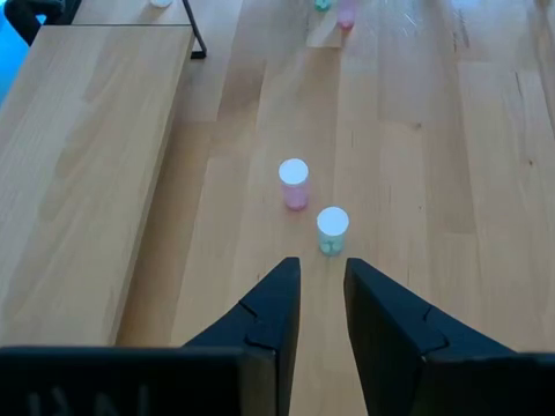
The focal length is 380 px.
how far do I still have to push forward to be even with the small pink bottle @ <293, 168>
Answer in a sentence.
Only counting the approach direction, the small pink bottle @ <293, 168> is forward of the fingertip plane by 0.235 meters.

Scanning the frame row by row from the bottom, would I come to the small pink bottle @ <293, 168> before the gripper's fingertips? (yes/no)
No.

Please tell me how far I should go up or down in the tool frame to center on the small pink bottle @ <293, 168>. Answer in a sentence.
The up/down move of the end effector in its own frame that lines it up with the small pink bottle @ <293, 168> is 0.023 meters down.

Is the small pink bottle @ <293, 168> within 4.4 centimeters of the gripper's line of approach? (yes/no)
yes

